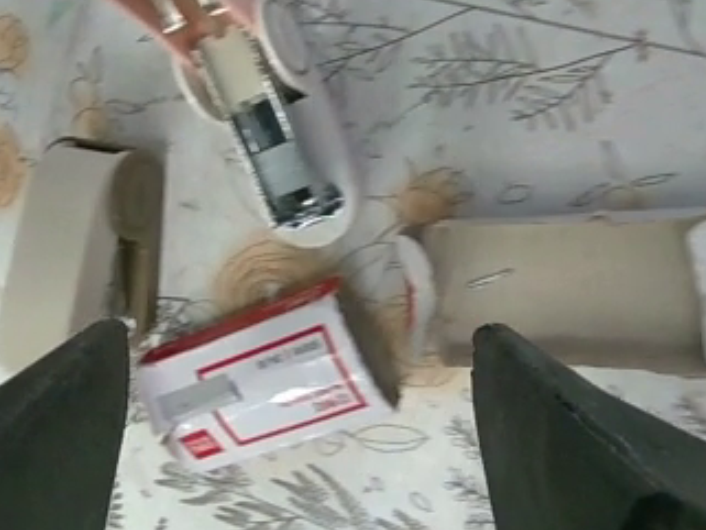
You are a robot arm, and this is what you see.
Query: farther from camera: pixel column 16, row 265 or pixel column 205, row 526?
Result: Pixel column 205, row 526.
Query: Pixel column 227, row 9 vs pixel column 278, row 429: is the first one nearer the camera?
Result: Yes.
Query: Tell me the distance from the viewpoint to pixel column 300, row 352. Measure in mm.
Result: 229 mm.
Query: I want to know how far pixel column 278, row 429 is from pixel column 300, row 352. Measure in mm.
Result: 24 mm.
Query: Along the viewing direction, how far away is pixel column 185, row 251? Measure in mm.
Result: 253 mm.
Query: Give the depth of pixel column 223, row 192 relative to the camera. Measure in mm.
Result: 245 mm.
